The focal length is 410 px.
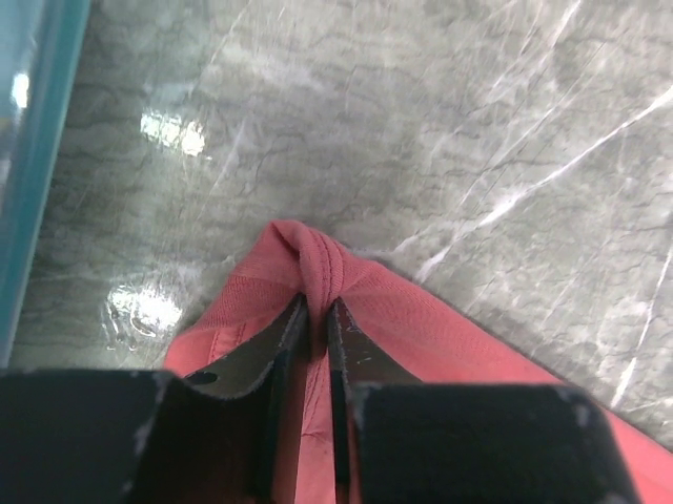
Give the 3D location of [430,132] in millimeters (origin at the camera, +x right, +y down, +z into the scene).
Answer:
(39, -50, 167)

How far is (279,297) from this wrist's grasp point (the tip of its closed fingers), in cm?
1.5

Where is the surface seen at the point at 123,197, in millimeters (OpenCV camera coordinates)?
(-77, -21, 149)

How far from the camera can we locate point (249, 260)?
0.155 metres

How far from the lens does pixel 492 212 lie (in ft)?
0.599

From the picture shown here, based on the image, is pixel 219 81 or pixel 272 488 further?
pixel 219 81

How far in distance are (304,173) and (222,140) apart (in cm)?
3.3

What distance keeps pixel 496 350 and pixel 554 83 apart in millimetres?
118

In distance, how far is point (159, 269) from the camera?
158mm

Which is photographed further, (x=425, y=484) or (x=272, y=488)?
(x=272, y=488)

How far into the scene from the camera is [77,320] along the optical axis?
15.6cm

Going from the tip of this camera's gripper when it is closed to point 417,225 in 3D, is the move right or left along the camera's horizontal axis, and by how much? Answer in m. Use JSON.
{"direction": "right", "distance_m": 0.041}

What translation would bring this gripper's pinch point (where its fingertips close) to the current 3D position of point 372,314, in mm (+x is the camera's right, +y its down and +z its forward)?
(21, 5, 10)

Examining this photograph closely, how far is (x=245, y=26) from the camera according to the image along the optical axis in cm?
14.4

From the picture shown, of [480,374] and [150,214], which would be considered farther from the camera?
[480,374]

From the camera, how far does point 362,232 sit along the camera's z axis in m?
0.172

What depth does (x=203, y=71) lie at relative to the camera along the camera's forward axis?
14.4cm

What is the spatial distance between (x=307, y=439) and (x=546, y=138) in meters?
0.167

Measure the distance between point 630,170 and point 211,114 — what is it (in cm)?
19.0

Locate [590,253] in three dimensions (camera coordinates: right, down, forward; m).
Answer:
(0.125, -0.001, 0.200)

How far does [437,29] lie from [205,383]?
153 mm

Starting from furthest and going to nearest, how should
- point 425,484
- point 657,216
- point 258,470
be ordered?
point 657,216, point 258,470, point 425,484

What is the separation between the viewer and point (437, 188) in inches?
6.85

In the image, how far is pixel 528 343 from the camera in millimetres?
205

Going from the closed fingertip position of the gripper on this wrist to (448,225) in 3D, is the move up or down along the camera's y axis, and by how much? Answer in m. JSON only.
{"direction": "up", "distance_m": 0.031}

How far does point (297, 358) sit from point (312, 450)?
0.098 meters

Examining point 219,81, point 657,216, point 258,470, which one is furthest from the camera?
point 657,216
